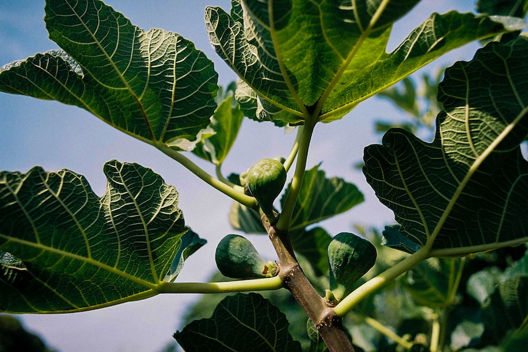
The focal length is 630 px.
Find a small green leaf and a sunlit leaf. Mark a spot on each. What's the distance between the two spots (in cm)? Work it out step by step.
Small green leaf: pixel (322, 198), depth ≈ 56.7 cm
Sunlit leaf: pixel (221, 129), depth ≈ 55.1 cm
Offset in the image plane ≈ 10.8 cm
Depth offset = 56.7 − 55.1 = 1.6 cm
Straight-line distance = √(offset in the image plane² + depth offset²) = √(10.8² + 1.6²) = 10.9 cm
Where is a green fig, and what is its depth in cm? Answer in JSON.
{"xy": [348, 262], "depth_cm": 39.8}
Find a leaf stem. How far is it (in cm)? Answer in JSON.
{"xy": [222, 286], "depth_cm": 39.9}
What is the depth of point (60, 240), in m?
0.390
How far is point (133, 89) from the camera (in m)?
0.437
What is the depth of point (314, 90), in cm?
39.7
